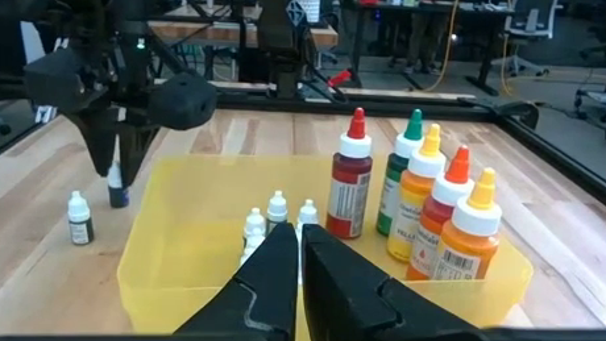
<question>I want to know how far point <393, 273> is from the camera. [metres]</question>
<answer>0.366</answer>
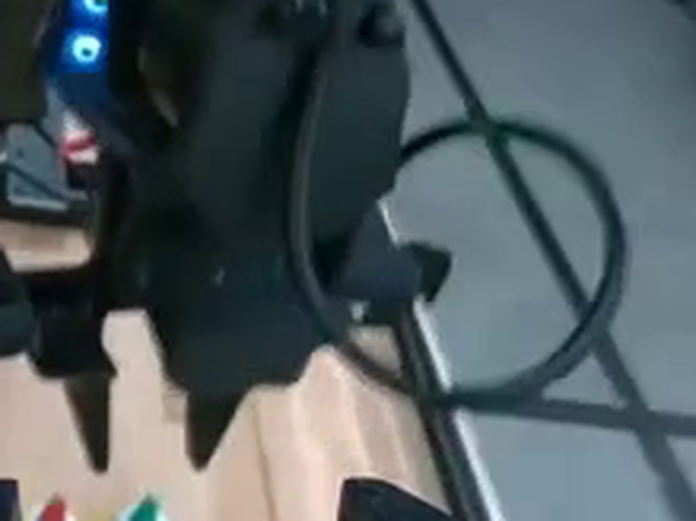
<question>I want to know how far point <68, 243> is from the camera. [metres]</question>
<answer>0.848</answer>
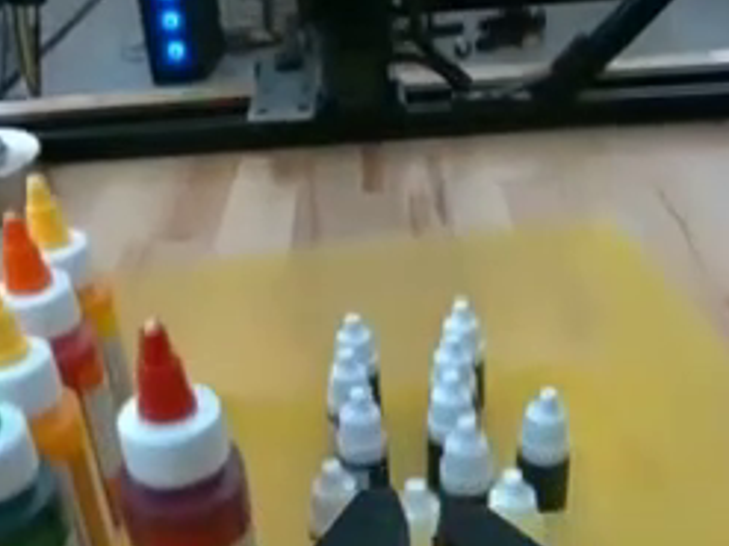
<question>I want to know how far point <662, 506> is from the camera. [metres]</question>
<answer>0.249</answer>
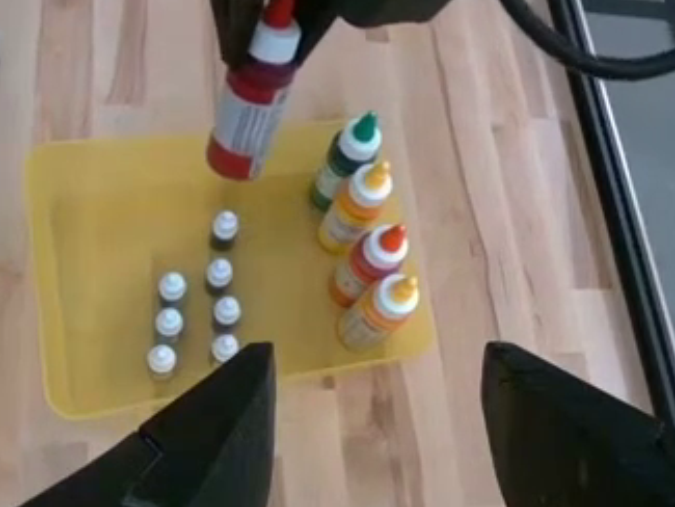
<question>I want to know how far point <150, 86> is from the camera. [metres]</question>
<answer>0.561</answer>
